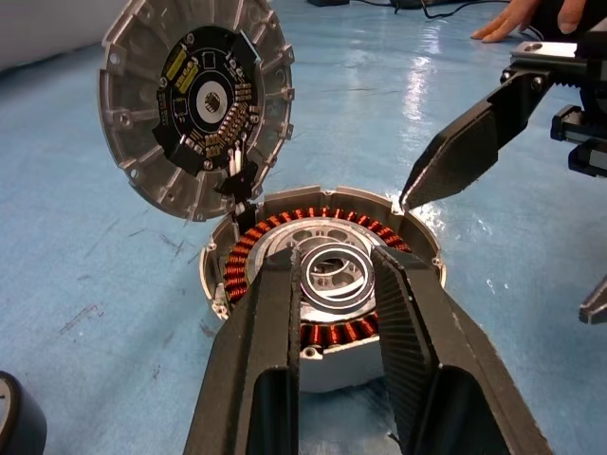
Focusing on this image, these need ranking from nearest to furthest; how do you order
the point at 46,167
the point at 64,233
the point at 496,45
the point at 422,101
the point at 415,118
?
1. the point at 64,233
2. the point at 46,167
3. the point at 415,118
4. the point at 422,101
5. the point at 496,45

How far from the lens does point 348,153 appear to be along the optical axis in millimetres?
283

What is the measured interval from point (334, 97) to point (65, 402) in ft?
1.11

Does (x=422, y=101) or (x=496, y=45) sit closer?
(x=422, y=101)

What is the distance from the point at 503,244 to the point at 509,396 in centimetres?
16.2

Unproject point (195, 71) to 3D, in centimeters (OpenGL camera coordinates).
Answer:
(-3.9, 5.7, -13.4)

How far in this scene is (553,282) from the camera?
17.6 cm

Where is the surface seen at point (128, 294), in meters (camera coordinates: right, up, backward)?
(-0.084, -0.031, -0.177)

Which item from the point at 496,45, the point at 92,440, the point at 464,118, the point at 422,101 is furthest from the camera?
the point at 496,45

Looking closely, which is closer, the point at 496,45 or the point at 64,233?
the point at 64,233

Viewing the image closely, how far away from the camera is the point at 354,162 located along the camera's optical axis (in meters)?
0.27

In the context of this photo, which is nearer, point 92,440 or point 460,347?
point 460,347

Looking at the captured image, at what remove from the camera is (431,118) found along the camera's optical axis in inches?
13.05

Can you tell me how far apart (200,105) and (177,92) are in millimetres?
12

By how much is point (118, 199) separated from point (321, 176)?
135 millimetres

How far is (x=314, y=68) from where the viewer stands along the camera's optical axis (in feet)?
1.51

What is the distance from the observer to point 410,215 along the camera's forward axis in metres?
0.17

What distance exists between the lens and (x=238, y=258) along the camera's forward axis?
0.15 metres

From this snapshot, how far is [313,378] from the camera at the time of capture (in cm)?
12.0

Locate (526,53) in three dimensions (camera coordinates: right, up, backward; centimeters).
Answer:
(9.3, 7.4, -15.4)

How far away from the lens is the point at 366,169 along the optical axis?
265mm

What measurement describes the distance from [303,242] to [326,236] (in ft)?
0.04

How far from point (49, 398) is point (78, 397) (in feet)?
0.04
